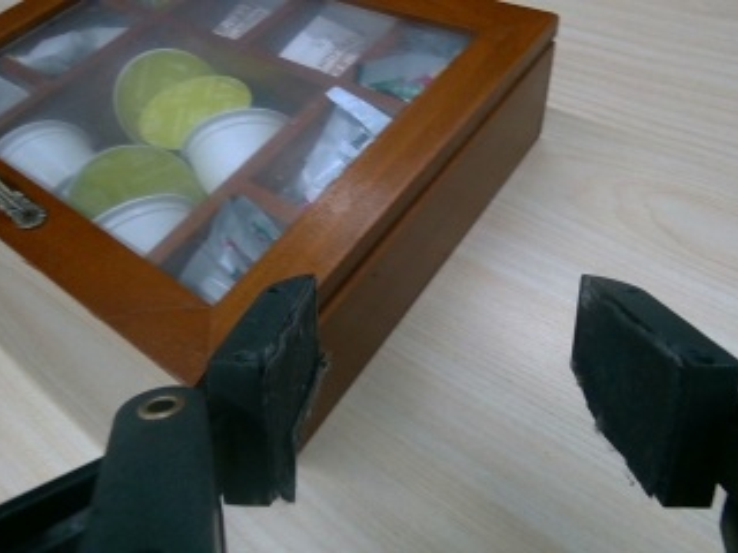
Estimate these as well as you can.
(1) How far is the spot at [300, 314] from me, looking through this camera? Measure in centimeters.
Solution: Maybe 9 centimeters.
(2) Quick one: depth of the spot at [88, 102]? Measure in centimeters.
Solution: Around 23 centimeters.
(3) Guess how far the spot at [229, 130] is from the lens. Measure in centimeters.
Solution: Estimated at 21 centimeters.
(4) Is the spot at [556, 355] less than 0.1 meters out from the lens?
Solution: no
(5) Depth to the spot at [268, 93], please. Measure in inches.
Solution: I'd say 9 inches.
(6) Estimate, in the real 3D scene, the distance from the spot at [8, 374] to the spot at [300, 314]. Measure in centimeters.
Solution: Around 20 centimeters.
